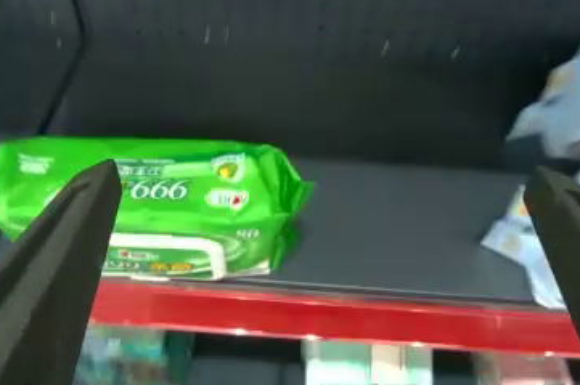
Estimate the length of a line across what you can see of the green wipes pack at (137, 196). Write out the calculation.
Real size: about 9.7 cm
Edges: (135, 276), (139, 138)
Size in the image = sqrt((139 - 135)^2 + (276 - 138)^2) = 138 px
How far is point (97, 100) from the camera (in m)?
0.526
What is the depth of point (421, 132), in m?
0.517
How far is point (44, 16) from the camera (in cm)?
57.0
